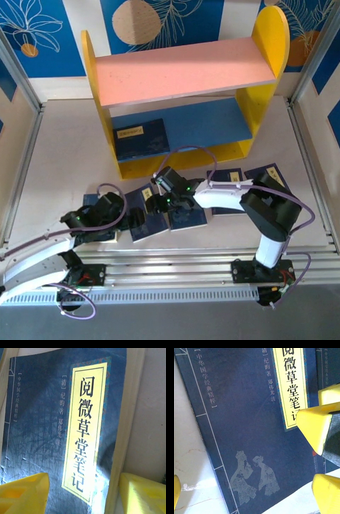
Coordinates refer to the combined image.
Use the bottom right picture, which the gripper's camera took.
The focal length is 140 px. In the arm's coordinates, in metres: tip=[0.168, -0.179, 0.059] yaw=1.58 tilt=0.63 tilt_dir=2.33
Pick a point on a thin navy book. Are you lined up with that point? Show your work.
Thin navy book: at (246, 417)
Spot straight below the gripper: (227, 467)
Gap right in the image ≈ 0.020 m
Gap up in the image ≈ 0.047 m
Image right, in the arm's axes = (cos(yaw), sin(yaw)) = (cos(1.58), sin(1.58)) = (-0.009, 1.000)
Image up, in the arm's axes = (-sin(yaw), cos(yaw)) = (-1.000, -0.009)
Move = gap right · image right + gap up · image up = 0.020 · (-0.009, 1.000) + 0.047 · (-1.000, -0.009) = (-0.047, 0.020) m
New position = tip + move = (0.168, -0.179) + (-0.047, 0.020) = (0.121, -0.159) m
Length of the move = √((-0.047)² + 0.020²) = 0.051 m
Lined up (within 0.02 m)? 0.051 ≥ 0.02, so no
